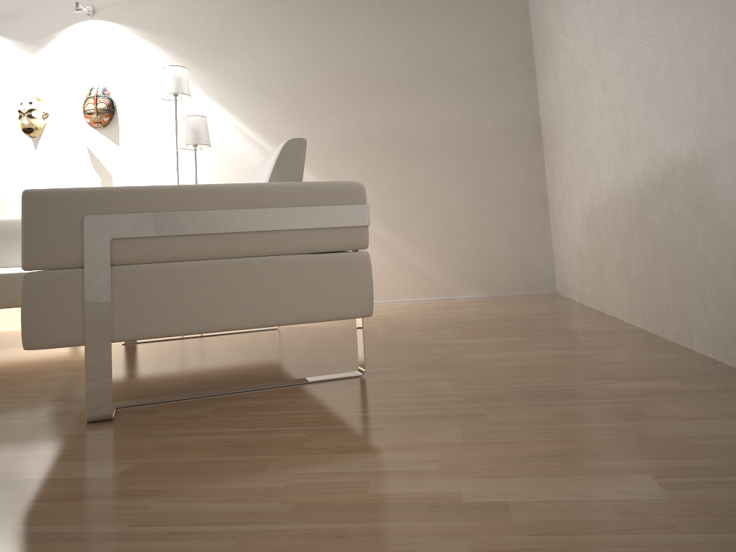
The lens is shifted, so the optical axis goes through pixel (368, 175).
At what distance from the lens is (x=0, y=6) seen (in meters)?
5.03

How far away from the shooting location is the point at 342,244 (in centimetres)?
178

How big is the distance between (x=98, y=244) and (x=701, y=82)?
1.67 m

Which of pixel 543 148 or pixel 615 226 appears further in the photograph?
pixel 543 148

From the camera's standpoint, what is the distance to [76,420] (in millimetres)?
1566

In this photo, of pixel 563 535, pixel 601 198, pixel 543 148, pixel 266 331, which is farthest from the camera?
pixel 543 148

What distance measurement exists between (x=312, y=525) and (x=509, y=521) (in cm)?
27

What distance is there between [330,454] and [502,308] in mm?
2502

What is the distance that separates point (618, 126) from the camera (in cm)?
257

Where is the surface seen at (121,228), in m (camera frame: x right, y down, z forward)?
(-0.62, 0.13, 1.60)

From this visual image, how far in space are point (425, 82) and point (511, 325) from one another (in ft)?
7.32

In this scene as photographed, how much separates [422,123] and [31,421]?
132 inches

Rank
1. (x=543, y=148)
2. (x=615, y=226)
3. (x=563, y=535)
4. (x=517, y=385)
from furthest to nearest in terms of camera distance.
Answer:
(x=543, y=148) > (x=615, y=226) > (x=517, y=385) > (x=563, y=535)

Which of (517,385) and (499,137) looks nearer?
(517,385)

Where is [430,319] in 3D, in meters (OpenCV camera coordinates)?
(0.32, 0.74, 3.23)

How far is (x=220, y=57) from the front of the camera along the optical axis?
4.77m

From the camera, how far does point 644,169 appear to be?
2293 mm

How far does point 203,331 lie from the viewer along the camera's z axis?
163cm

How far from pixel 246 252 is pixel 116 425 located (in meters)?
0.51

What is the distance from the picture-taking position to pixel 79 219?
5.15 feet

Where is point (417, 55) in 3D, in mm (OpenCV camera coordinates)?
(364, -871, 4584)

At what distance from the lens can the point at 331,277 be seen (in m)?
1.75
